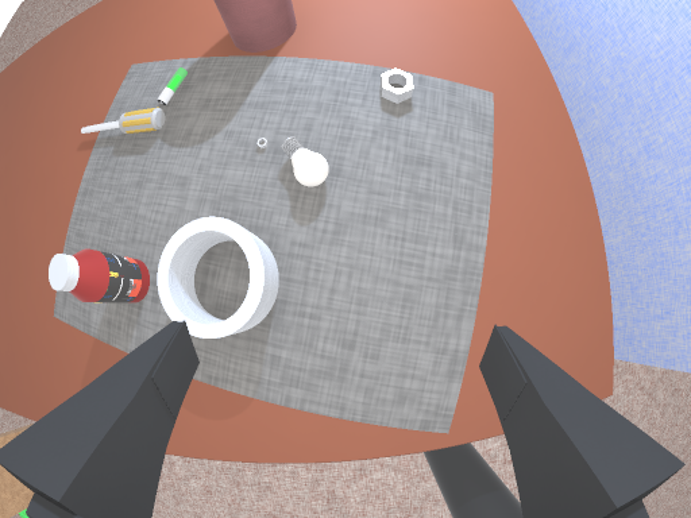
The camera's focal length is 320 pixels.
* **depth reading for the bulb seen at (305, 163):** 266 millimetres.
* **more distant: the bottle seen at (100, 277) or the screwdriver seen at (132, 122):** The screwdriver.
* **camera-to-nut seen at (400, 80) distance:** 301 millimetres.
* **the surface at (383, 279) distance to camera:** 284 millimetres.
* **estimated 3D distance, the battery seen at (172, 87) to the bulb seen at (305, 163):** 217 millimetres.
